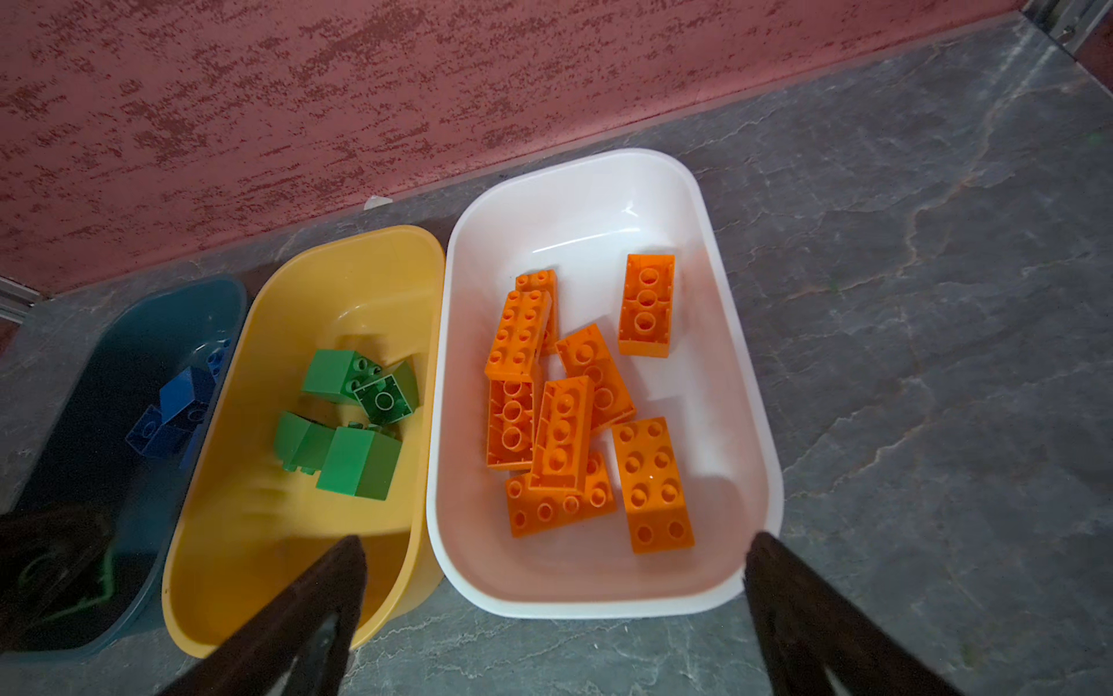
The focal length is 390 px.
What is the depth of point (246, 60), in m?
0.319
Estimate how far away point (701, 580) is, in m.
0.167
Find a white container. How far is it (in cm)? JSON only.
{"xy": [597, 209], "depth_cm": 29.2}
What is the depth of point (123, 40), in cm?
30.3
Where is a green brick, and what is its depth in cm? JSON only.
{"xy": [342, 370], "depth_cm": 28.7}
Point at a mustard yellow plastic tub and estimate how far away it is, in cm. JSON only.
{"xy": [353, 296], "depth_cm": 34.0}
